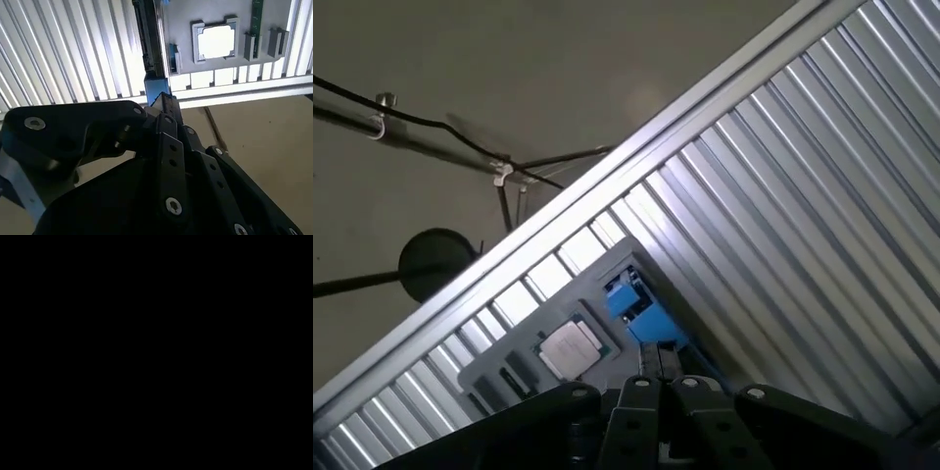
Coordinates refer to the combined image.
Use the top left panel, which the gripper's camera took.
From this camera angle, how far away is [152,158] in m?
0.09

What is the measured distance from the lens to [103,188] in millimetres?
65

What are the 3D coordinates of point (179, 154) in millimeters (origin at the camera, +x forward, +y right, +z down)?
(89, 10, 16)

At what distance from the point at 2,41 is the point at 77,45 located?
4.32 inches

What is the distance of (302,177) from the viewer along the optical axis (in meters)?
1.59

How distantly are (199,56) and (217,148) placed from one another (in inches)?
8.60

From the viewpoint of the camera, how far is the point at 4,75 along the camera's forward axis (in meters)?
0.34

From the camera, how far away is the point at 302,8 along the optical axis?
0.28 metres

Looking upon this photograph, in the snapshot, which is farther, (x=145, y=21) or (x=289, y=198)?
(x=289, y=198)

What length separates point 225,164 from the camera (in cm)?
10.3

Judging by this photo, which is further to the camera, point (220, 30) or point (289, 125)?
point (289, 125)

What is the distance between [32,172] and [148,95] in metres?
0.13

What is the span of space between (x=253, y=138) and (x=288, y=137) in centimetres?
24.6

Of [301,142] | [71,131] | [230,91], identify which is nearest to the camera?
[71,131]

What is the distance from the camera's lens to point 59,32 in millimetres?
303

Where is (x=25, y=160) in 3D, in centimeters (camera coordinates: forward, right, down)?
(6.3, -4.0, 1.3)

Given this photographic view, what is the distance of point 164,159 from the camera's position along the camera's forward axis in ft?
0.26

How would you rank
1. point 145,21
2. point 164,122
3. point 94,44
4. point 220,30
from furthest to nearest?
point 94,44 > point 220,30 > point 145,21 > point 164,122

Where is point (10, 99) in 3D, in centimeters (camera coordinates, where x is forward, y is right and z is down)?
(36.4, -25.6, -3.3)

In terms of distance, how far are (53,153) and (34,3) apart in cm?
30.6

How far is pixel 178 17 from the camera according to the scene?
286 millimetres

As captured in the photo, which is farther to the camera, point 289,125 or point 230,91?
point 289,125

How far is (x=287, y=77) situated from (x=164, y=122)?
0.32 meters
